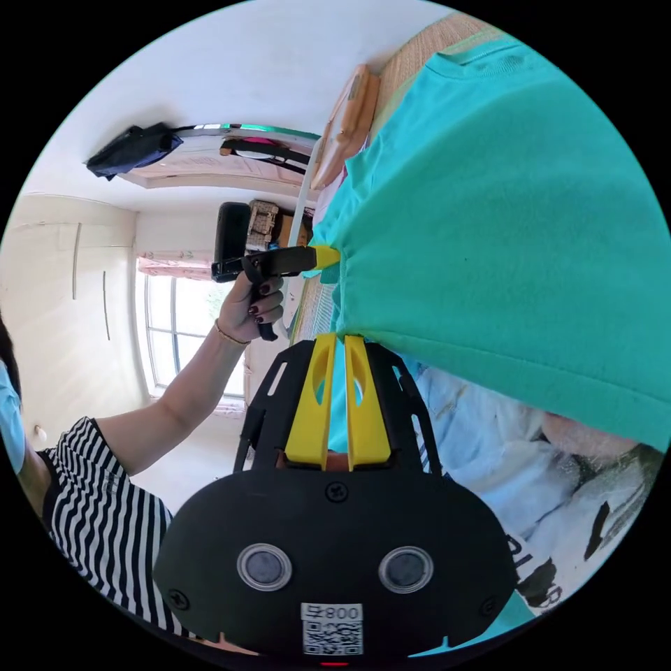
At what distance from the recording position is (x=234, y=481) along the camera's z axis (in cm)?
4.5

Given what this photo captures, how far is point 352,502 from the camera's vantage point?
1.67 inches

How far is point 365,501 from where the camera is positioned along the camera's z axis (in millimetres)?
42

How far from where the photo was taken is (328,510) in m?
0.040

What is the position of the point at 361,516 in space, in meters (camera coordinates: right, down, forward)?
(0.007, 0.046, 0.039)

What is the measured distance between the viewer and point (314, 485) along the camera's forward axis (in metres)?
0.046

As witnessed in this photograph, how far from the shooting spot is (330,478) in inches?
1.90

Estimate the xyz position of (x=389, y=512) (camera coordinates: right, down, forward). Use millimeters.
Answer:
(14, 46, 39)

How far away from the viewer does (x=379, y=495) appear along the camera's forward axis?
44mm

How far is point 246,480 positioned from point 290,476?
0.014 meters

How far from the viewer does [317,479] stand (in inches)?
1.87

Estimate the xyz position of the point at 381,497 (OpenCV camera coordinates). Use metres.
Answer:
(0.012, 0.043, 0.043)

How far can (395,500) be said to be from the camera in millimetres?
42
